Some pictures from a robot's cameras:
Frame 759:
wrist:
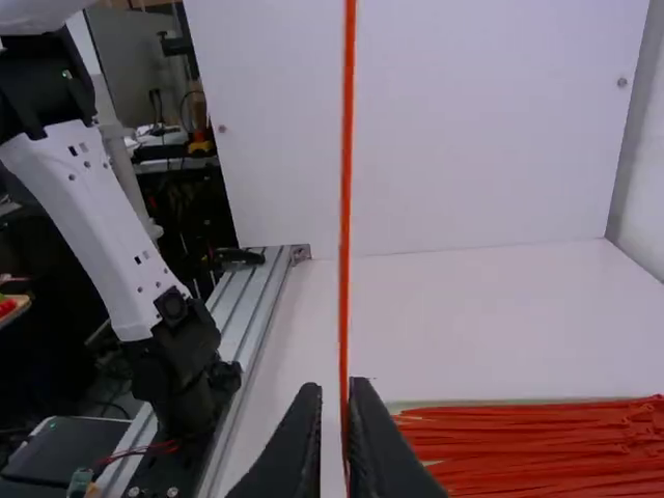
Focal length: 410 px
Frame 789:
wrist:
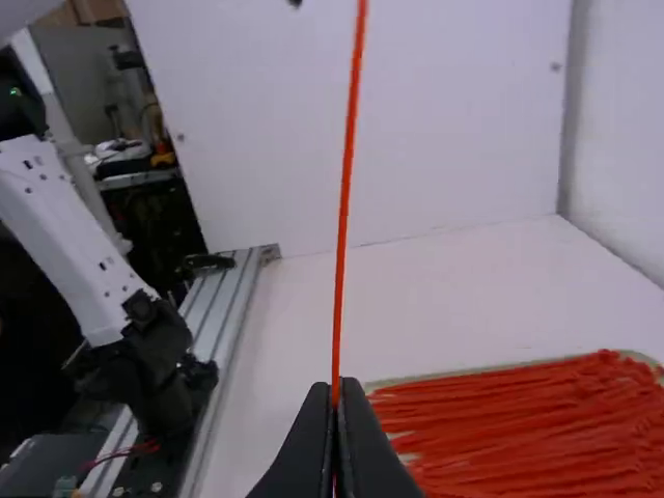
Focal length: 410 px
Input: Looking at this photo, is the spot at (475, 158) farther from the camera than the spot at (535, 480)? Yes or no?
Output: Yes
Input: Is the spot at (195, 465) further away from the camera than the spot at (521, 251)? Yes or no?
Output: No
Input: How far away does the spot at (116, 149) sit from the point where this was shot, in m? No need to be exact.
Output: 1.78 m
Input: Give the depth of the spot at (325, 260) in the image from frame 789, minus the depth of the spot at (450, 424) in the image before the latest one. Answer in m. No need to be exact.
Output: 0.41 m
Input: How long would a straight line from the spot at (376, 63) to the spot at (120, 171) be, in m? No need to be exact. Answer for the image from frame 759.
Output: 0.74 m
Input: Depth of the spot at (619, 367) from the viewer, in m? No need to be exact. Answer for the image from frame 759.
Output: 0.52 m
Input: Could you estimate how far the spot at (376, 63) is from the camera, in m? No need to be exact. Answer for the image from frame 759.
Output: 0.72 m
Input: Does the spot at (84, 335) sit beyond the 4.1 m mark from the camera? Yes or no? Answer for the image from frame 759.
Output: No
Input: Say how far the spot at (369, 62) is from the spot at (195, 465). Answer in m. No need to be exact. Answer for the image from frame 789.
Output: 0.70 m
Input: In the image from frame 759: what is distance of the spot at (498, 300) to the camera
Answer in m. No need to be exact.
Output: 0.68 m
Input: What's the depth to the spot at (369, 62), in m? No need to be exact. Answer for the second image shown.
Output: 0.75 m
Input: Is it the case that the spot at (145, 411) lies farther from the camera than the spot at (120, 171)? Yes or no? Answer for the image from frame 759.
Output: No
